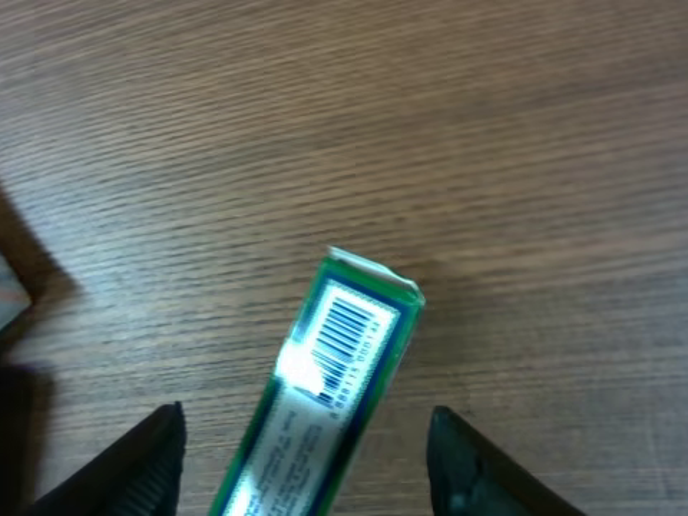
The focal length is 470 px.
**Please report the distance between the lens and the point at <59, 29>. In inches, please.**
6.2 in

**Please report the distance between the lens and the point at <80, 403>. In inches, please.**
5.7 in

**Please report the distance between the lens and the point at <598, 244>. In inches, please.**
5.3 in

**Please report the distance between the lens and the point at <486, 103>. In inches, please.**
5.5 in

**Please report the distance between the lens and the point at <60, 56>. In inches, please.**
6.2 in

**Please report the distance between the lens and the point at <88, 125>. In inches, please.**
6.0 in

